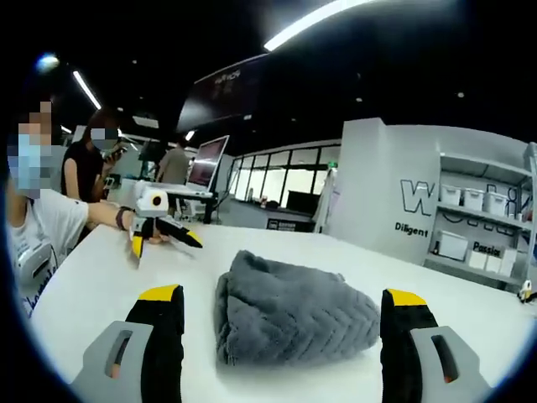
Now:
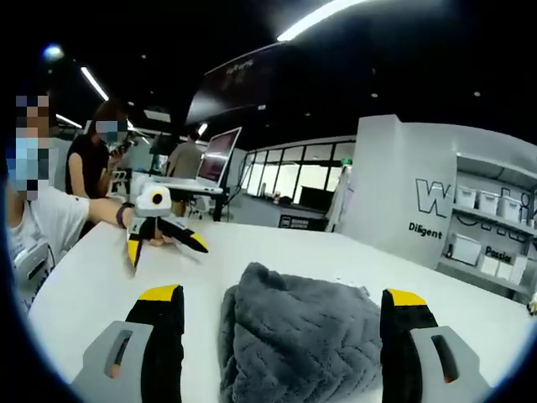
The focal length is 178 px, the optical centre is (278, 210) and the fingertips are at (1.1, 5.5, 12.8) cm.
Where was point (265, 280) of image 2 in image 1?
[251, 263]
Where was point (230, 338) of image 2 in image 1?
[224, 309]
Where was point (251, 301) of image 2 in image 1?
[240, 279]
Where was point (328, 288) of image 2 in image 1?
[304, 270]
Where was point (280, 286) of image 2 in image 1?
[264, 269]
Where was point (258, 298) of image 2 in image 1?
[245, 276]
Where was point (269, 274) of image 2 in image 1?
[255, 258]
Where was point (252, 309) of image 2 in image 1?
[241, 284]
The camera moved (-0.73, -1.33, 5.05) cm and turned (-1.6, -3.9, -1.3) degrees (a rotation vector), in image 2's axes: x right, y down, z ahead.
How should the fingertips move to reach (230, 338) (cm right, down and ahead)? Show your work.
Match in image 1: (224, 309)
Lens distortion: too large to triangulate
Depth ≈ 13.6 cm
Right of the camera ≈ -4.7 cm
Down from the camera ≈ 12.5 cm
From the fingertips = (right, down, depth) - fingertips = (-4.7, 12.5, 13.6) - (1.1, 5.5, 12.8) = (-5.8, 7.0, 0.8) cm
Between the fingers? no
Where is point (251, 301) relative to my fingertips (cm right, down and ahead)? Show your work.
Match in image 1: (240, 279)
Lens distortion: too large to triangulate
Depth ≈ 16.0 cm
Right of the camera ≈ -2.8 cm
Down from the camera ≈ 9.1 cm
From the fingertips = (right, down, depth) - fingertips = (-2.8, 9.1, 16.0) - (1.1, 5.5, 12.8) = (-3.9, 3.6, 3.2) cm
Between the fingers? no
